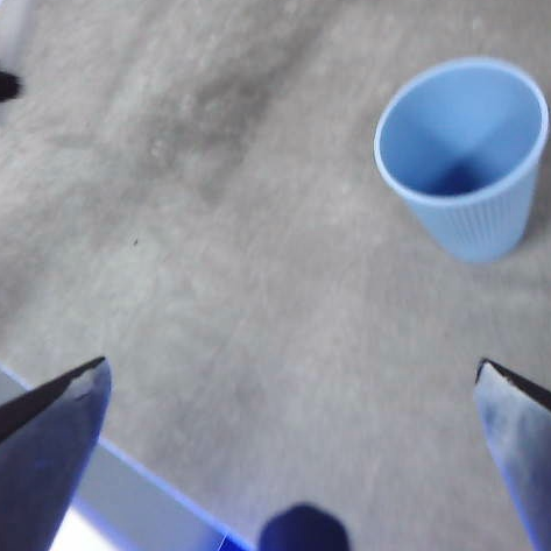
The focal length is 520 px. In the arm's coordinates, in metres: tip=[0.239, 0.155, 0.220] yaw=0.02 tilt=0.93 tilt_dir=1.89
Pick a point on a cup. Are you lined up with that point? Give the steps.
Cup: pixel (461, 134)
Spot straight below the gripper: (424, 478)
Gap right in the image ≈ 0.053 m
Gap up in the image ≈ 0.182 m
Image right, in the arm's axes = (cos(yaw), sin(yaw)) = (cos(0.02), sin(0.02)) = (1.000, 0.020)
Image up, in the arm's axes = (-sin(yaw), cos(yaw)) = (-0.020, 1.000)
Move = gap right * image right + gap up * image up = 0.053 * (1.000, 0.020) + 0.182 * (-0.020, 1.000) = (0.049, 0.183) m
New position = tip + move = (0.239, 0.155) + (0.049, 0.183) = (0.288, 0.338) m
Distance to move = sqrt(0.049^2 + 0.183^2) = 0.189 m
Lined up (within 0.02 m)? 0.189 >= 0.02, so no
